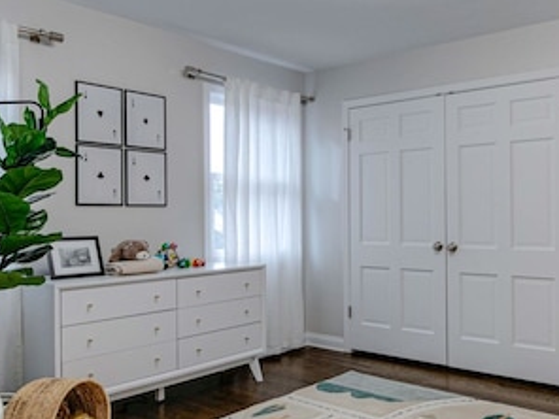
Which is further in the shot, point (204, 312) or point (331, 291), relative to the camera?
point (331, 291)

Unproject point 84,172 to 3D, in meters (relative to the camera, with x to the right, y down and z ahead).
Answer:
(-1.18, -0.23, 3.79)

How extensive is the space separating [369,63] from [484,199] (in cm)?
157

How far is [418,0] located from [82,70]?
6.94 ft

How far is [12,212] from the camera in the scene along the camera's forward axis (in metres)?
2.70

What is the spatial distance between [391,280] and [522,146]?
58.5 inches

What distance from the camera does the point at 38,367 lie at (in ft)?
10.8

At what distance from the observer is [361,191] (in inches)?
187

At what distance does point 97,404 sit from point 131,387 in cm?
39

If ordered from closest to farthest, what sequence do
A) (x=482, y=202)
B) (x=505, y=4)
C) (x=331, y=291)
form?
(x=505, y=4)
(x=482, y=202)
(x=331, y=291)

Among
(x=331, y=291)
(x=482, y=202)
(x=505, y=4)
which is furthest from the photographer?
(x=331, y=291)

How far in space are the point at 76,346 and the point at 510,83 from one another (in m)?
3.16

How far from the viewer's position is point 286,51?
4.60 m

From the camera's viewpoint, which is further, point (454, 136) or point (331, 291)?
point (331, 291)

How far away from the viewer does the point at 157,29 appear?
418cm

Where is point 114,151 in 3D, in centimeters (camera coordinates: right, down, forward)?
(-104, -37, 393)

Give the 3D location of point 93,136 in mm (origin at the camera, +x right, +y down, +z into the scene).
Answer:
(-1133, -454, 3835)

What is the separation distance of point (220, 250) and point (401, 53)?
6.90 ft

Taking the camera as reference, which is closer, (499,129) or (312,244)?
(499,129)

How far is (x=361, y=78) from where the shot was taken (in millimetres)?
4767

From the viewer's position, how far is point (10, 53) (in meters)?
3.46

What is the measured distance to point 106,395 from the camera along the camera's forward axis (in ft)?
10.1

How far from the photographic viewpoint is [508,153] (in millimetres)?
3802
